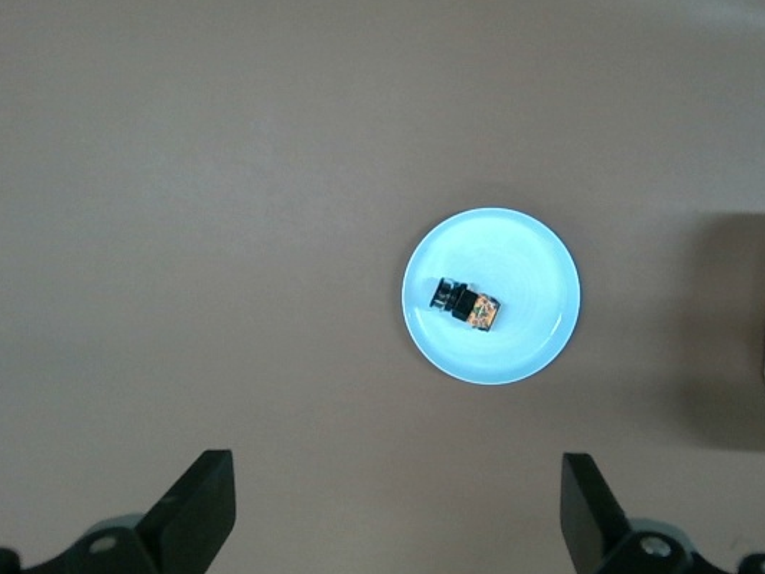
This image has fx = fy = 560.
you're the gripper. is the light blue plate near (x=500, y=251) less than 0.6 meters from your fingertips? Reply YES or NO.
YES.
